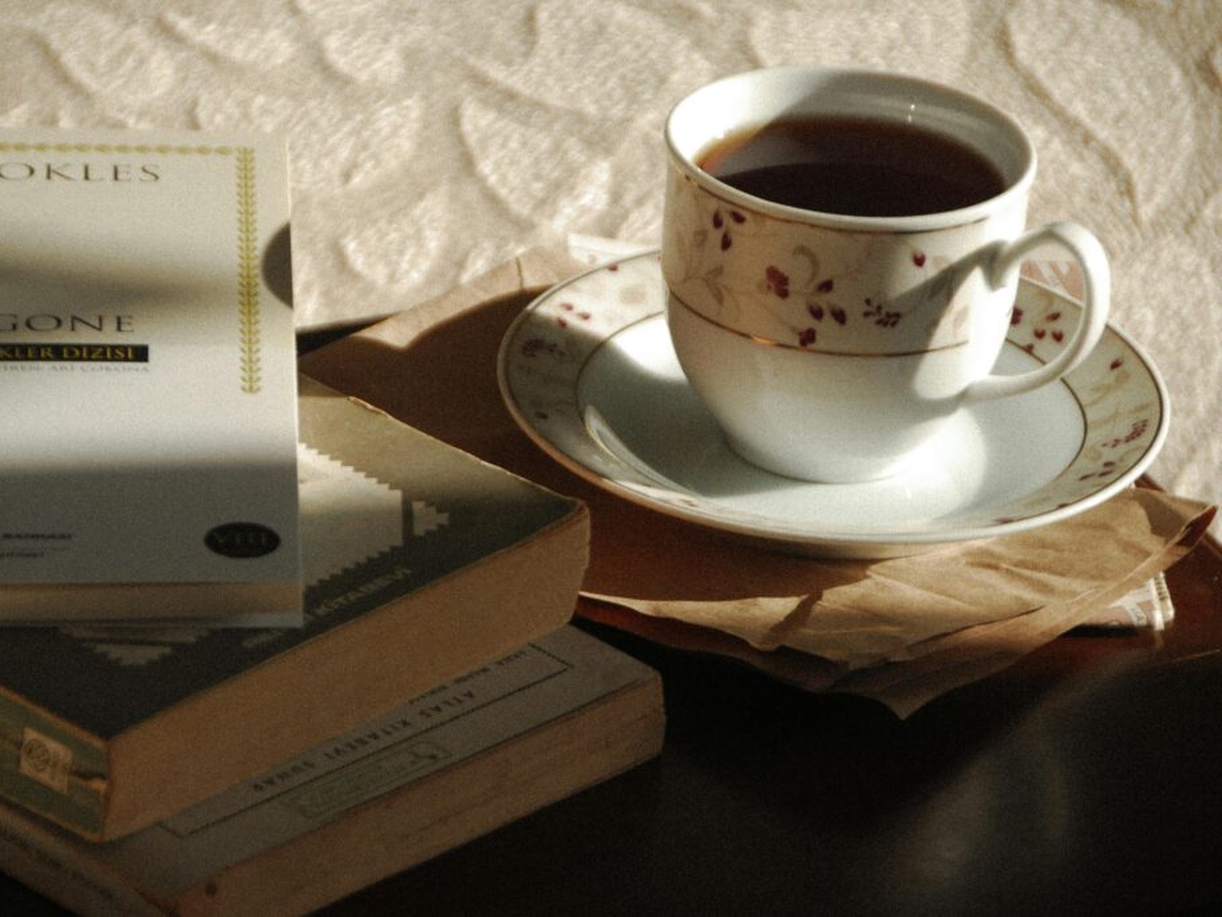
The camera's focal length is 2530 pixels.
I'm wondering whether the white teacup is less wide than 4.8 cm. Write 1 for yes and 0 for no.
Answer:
0
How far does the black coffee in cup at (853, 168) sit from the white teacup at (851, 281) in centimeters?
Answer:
4.8 cm
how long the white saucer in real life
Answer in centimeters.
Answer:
14.9 cm
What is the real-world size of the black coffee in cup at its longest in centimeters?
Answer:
7.0 cm
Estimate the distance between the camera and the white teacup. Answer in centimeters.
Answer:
54.4 cm
